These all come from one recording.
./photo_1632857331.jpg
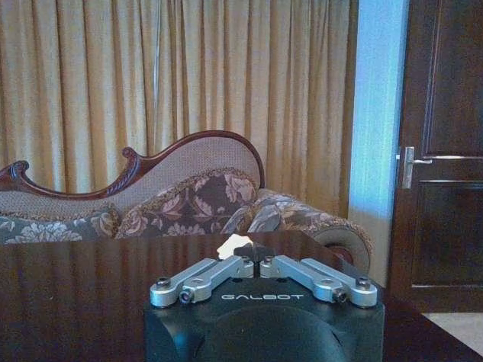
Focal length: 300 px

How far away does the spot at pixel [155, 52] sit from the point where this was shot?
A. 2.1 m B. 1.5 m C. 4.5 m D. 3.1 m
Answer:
A.
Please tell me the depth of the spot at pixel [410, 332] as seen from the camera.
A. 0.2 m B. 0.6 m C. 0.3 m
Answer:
C.
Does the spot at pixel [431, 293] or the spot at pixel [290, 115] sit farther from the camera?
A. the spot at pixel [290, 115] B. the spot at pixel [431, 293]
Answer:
A.
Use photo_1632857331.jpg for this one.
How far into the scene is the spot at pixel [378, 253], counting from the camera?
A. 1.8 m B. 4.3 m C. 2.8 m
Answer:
A.
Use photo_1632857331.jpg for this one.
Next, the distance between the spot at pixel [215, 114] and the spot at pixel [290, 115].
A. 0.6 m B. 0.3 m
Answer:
A.
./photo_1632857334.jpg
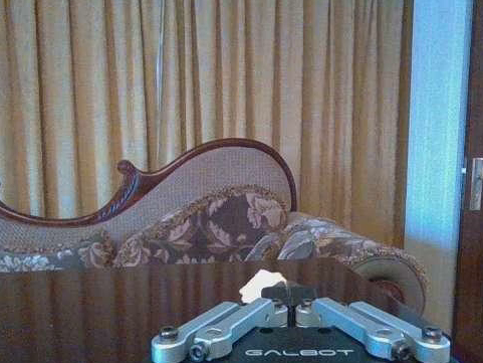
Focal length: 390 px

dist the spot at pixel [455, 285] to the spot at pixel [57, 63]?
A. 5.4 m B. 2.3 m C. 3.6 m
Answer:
B.
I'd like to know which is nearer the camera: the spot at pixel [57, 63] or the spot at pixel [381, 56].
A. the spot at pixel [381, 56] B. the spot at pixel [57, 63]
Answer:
B.
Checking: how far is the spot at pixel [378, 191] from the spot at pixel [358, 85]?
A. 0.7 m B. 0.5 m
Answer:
A.
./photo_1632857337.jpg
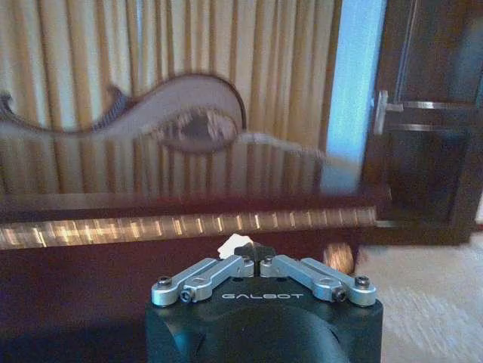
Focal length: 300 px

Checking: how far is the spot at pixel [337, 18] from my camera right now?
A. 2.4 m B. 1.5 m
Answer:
A.
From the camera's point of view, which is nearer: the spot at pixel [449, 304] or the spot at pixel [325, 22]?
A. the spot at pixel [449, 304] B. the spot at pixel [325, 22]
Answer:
A.
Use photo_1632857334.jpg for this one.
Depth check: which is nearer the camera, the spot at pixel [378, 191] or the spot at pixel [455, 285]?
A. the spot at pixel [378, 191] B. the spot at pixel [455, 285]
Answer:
B.
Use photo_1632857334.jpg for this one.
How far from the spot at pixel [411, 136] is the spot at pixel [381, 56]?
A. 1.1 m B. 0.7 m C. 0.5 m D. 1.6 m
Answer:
B.
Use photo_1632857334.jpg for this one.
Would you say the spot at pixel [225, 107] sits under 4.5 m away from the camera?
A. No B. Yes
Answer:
B.
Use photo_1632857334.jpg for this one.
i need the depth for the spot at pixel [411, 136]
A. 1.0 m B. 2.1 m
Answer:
B.
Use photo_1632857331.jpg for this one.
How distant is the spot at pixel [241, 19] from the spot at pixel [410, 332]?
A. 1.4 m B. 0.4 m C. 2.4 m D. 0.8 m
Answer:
C.
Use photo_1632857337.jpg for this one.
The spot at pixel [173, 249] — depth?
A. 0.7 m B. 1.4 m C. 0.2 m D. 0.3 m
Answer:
D.
